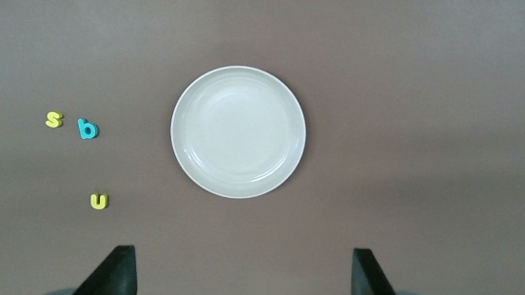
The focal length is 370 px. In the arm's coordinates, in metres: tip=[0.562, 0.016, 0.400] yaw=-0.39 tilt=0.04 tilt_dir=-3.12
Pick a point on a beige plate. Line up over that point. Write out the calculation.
Beige plate: at (239, 131)
Where the gripper would land: (272, 127)
Gap right in the image ≈ -0.050 m
Gap up in the image ≈ -0.007 m
Image right, in the arm's axes = (cos(yaw), sin(yaw)) = (cos(-0.39), sin(-0.39)) = (0.925, -0.380)
Image up, in the arm's axes = (-sin(yaw), cos(yaw)) = (0.380, 0.925)
Move = gap right * image right + gap up * image up = -0.050 * (0.925, -0.380) + (-0.007) * (0.380, 0.925) = (-0.049, 0.013) m
Target = tip + move = (0.562, 0.016) + (-0.049, 0.013) = (0.513, 0.029) m
Length of the move = sqrt((-0.049)^2 + 0.013^2) = 0.051 m
Lined up before moving (within 0.02 m)? 0.051 >= 0.02, so no
